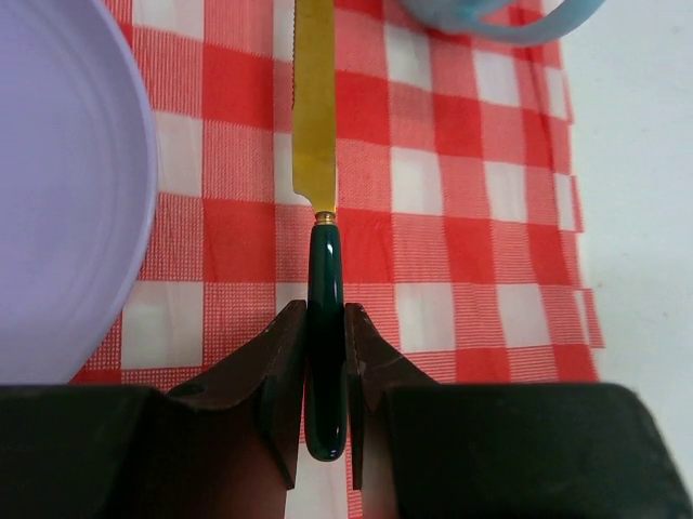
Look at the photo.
- checking depth order, the red-and-white checked cloth seen at (456, 215) or the point at (663, 231) nearer the camera? Format: JSON
- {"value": "red-and-white checked cloth seen at (456, 215)"}
- checking depth order, the point at (553, 57) or the lilac plate seen at (54, 196) nearer the camera? Format: JSON
- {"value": "lilac plate seen at (54, 196)"}
- checking depth order, the knife seen at (325, 270) or the point at (600, 173) nearer the camera? Format: JSON
- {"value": "knife seen at (325, 270)"}
